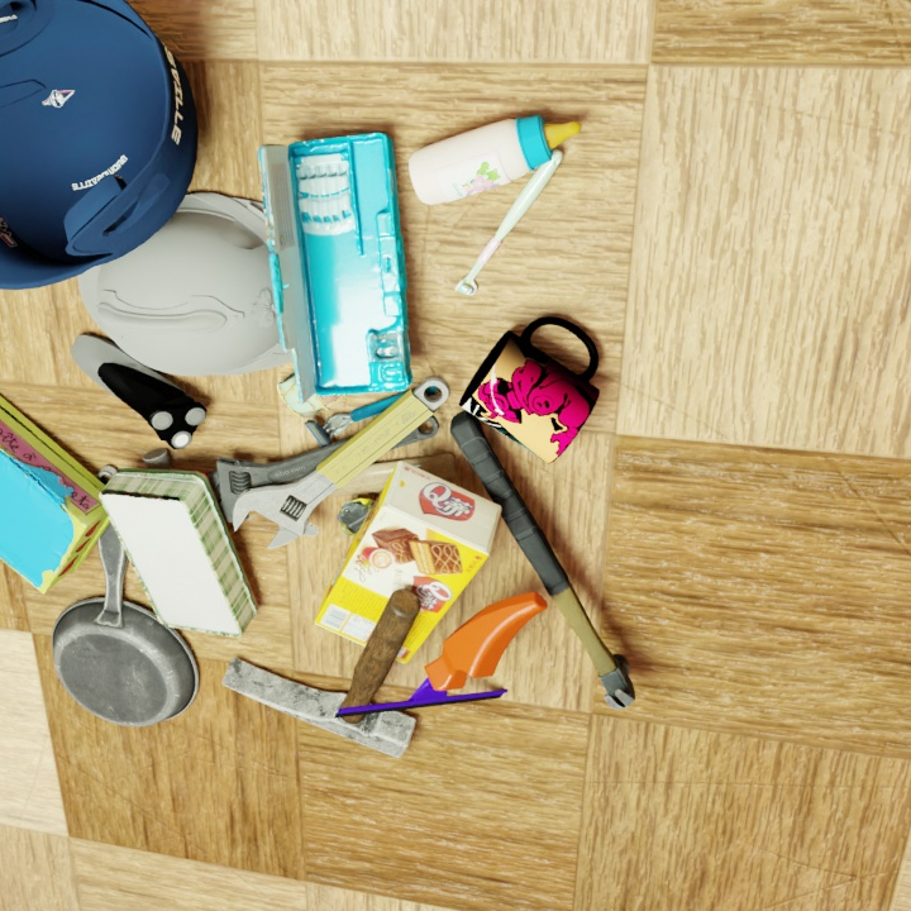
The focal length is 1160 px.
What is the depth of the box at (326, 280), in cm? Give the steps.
Endpoints: (327, 137), (355, 394)
True size: about 22.4 cm
Size in pixels = sqrt((355 - 327)^2 + (394 - 137)^2) = 259 px
Distance from the camera = focal length * true size / size in pixels = 1160 * 22.4 / 259 = 100.3 cm
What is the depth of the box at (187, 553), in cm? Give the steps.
Endpoints: (144, 469), (219, 635)
True size: about 19.2 cm
Size in pixels = sqrt((219 - 144)^2 + (635 - 469)^2) = 182 px
Distance from the camera = focal length * true size / size in pixels = 1160 * 19.2 / 182 = 122.4 cm
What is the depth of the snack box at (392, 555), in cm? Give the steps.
Endpoints: (446, 480), (363, 646)
True size: about 18.2 cm
Size in pixels = sqrt((446 - 363)^2 + (646 - 480)^2) = 186 px
Distance from the camera = focal length * true size / size in pixels = 1160 * 18.2 / 186 = 113.5 cm
